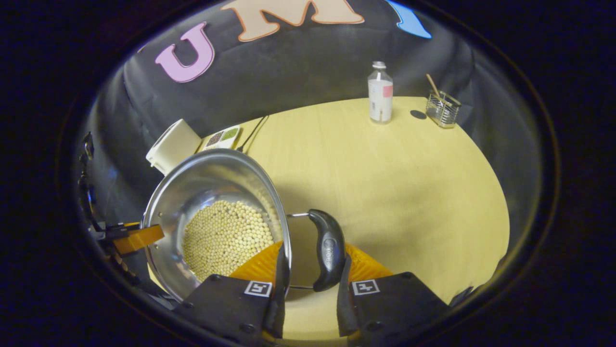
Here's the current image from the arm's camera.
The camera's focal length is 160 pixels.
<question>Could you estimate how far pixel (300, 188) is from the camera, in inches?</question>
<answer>12 in.</answer>
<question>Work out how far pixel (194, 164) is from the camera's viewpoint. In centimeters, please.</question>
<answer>19 cm.</answer>
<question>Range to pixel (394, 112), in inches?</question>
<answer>15 in.</answer>
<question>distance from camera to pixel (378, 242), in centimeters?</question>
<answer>21 cm.</answer>
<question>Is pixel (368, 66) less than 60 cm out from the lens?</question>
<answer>Yep.</answer>
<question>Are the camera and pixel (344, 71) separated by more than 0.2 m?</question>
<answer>Yep.</answer>
